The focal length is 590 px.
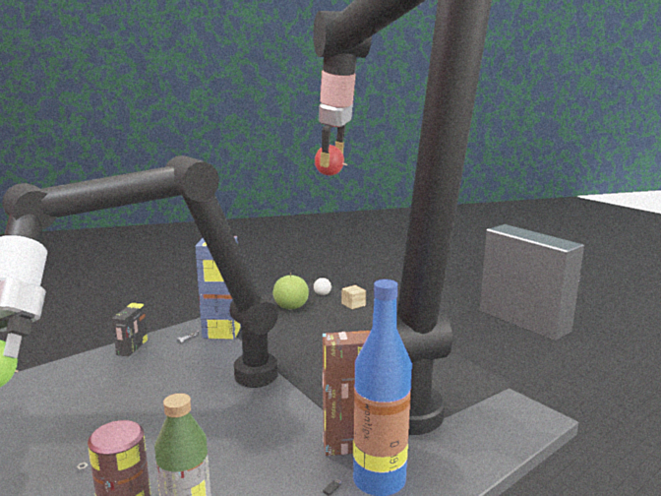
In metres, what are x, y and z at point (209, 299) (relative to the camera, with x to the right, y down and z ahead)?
(-0.251, 0.107, 1.243)

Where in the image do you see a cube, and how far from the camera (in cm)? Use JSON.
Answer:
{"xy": [353, 297], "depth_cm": 140.3}

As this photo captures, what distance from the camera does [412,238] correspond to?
84.7 centimetres

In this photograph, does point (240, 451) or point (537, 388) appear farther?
point (537, 388)

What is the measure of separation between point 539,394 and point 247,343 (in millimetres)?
1571

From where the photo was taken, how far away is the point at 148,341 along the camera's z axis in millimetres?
1267

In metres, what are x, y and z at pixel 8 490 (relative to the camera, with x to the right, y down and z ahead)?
(-0.445, 0.336, 0.844)

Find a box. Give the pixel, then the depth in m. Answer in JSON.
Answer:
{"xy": [129, 330], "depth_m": 1.196}

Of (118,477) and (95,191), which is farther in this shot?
(95,191)

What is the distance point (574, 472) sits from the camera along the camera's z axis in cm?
183.2

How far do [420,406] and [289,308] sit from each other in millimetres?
513

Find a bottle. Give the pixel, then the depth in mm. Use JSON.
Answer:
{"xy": [181, 452], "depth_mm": 700}

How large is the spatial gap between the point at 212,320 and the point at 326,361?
47.3 centimetres

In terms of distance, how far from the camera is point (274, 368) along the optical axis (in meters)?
1.100

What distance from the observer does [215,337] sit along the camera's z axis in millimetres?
1269

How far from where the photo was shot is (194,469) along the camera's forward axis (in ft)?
2.338

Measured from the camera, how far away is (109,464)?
0.737 meters

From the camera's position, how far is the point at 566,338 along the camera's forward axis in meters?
2.706

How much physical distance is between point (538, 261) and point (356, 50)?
182.3cm
